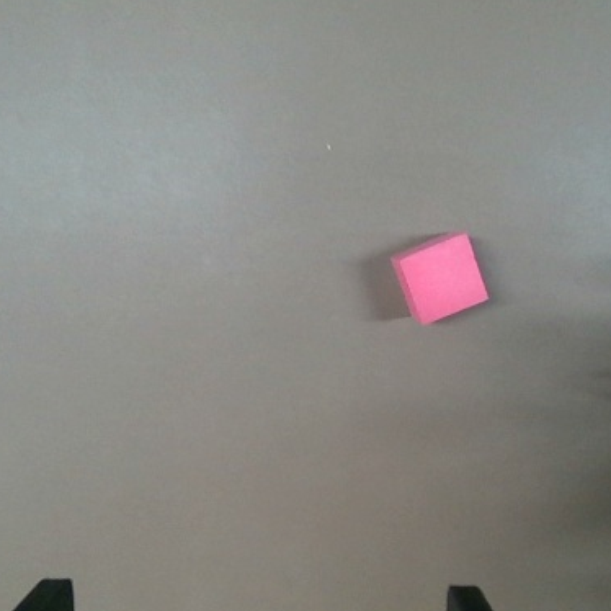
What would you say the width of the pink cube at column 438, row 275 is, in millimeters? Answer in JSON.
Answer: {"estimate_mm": 63}
